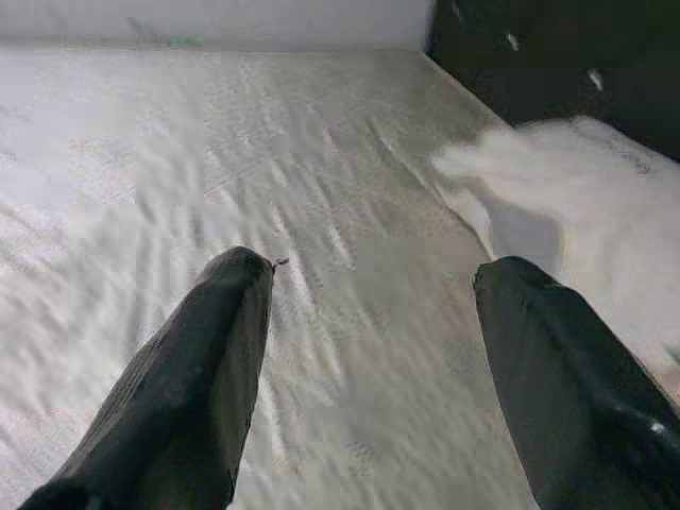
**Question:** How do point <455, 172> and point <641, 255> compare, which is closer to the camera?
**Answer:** Point <641, 255>

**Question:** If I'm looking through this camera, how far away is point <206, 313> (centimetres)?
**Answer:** 7.0 centimetres

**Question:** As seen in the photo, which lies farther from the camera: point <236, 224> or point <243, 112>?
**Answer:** Point <243, 112>

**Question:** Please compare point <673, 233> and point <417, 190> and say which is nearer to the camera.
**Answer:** Point <673, 233>

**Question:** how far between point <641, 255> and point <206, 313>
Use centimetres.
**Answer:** 53.2 centimetres

